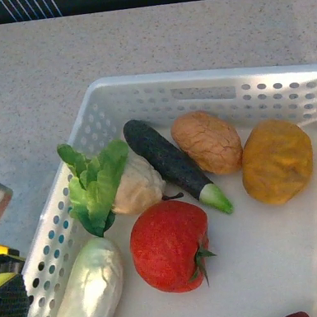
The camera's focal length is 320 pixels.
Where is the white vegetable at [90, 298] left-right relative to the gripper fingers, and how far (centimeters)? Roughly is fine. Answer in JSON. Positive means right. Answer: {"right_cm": -7}
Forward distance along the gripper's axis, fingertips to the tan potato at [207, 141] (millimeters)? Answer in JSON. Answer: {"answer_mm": 231}
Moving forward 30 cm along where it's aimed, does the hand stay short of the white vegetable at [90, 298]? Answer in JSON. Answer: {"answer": false}
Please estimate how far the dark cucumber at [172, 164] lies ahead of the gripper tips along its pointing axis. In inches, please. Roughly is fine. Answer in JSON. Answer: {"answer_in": 9}
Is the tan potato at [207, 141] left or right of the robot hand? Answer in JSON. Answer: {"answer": "right"}
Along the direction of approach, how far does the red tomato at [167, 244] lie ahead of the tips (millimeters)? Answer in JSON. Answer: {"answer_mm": 138}
